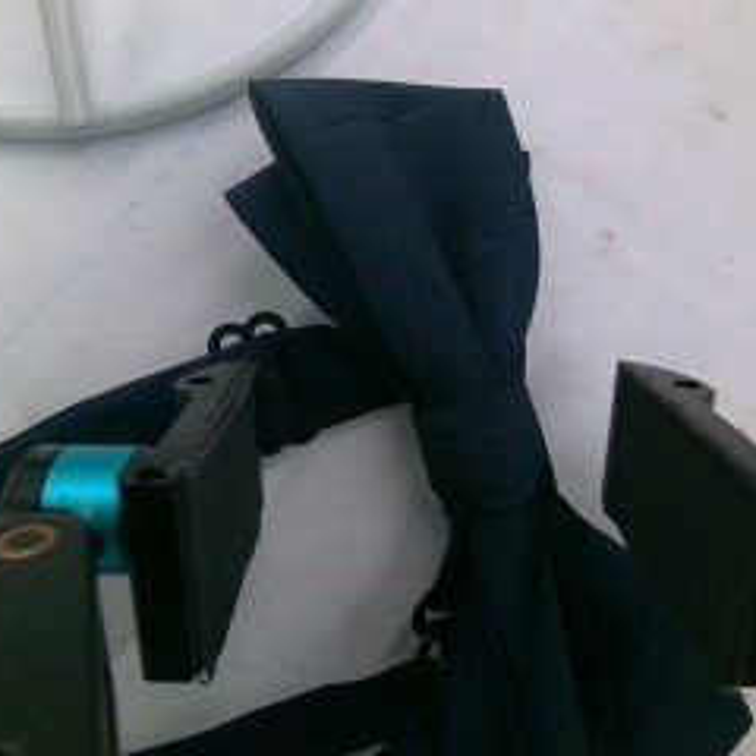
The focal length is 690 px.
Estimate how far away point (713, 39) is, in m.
0.132
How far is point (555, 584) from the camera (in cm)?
8.8
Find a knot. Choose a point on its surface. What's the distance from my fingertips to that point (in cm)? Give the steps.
Where the fingertips would meet: pixel (427, 423), depth ≈ 11.4 cm
Knot: pixel (483, 439), depth ≈ 8.8 cm
Ahead = object depth - fingertip depth = 8.8 - 11.4 = -2.6 cm
Right of the fingertips ≈ 0.5 cm
Down from the fingertips ≈ 0.1 cm
Total distance = √(ahead² + right² + down²) = √((-2.6)² + 0.5² + 0.1²) = 2.6 cm
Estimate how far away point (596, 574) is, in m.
0.090
